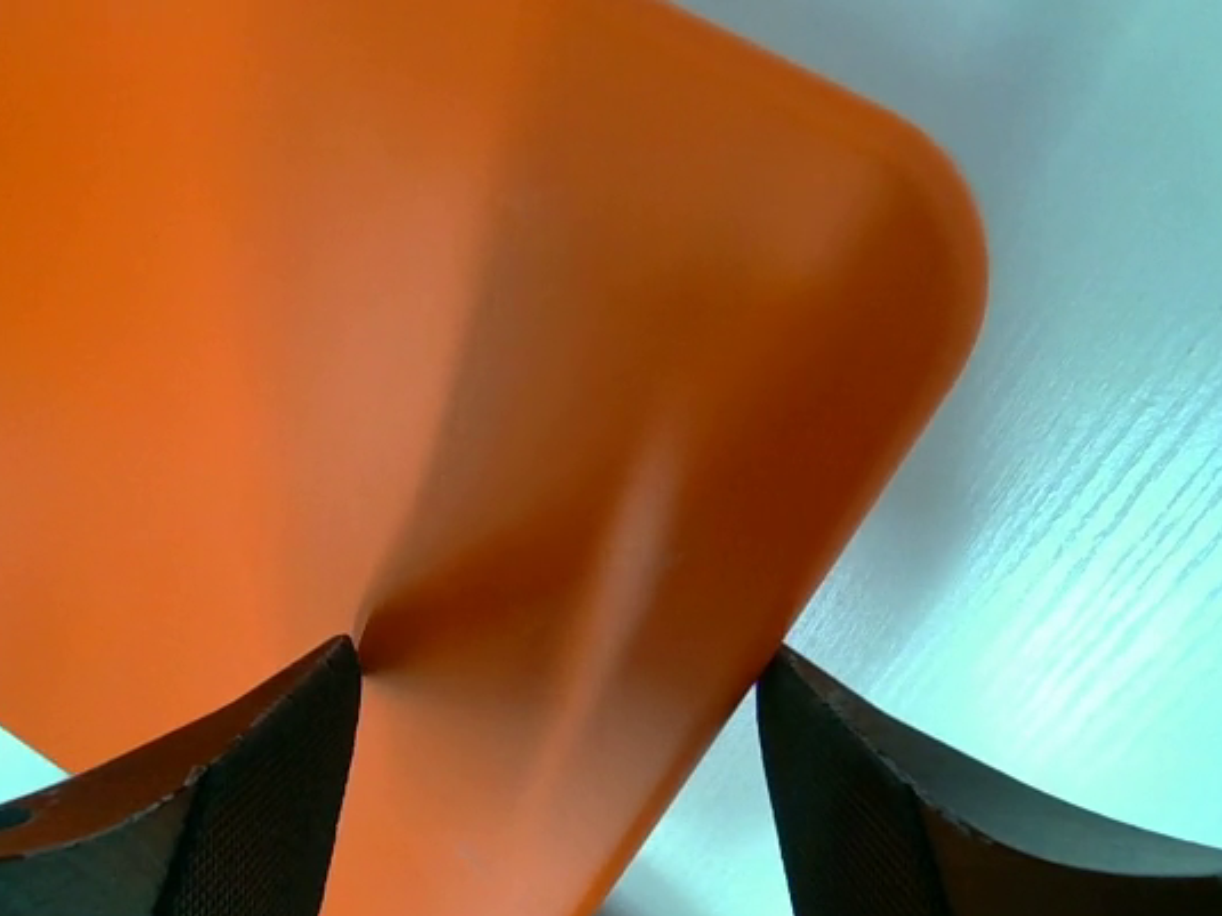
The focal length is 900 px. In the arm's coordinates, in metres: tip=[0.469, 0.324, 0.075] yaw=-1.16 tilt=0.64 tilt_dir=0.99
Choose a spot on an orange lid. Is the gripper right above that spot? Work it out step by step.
Orange lid: pixel (501, 341)
Spot straight below the gripper: (555, 655)
Offset right in the image: about -0.002 m
Offset up in the image: about 0.052 m
Image right, in the arm's axes = (cos(yaw), sin(yaw)) = (cos(-1.16), sin(-1.16)) = (0.399, -0.917)
Image up, in the arm's axes = (-sin(yaw), cos(yaw)) = (0.917, 0.399)
Move = offset right * image right + offset up * image up = -0.002 * (0.399, -0.917) + 0.052 * (0.917, 0.399) = (0.047, 0.023) m
Target = tip + move = (0.469, 0.324) + (0.047, 0.023) = (0.516, 0.347) m
Length of the move = sqrt(0.047^2 + 0.023^2) = 0.052 m
Lined up (within 0.02 m)? 0.052 >= 0.02, so no
